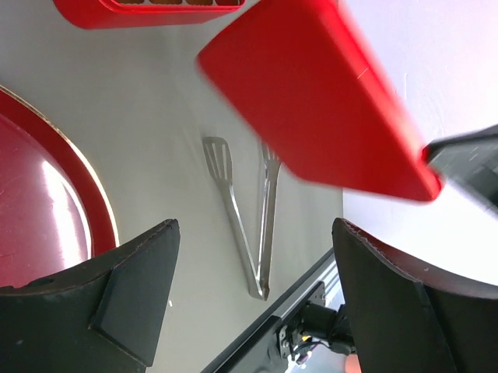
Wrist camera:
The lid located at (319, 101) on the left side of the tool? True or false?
False.
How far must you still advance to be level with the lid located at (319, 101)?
Projected onto the approach axis, the distance from the fingertips to the lid located at (319, 101) comes to 10.1 cm.
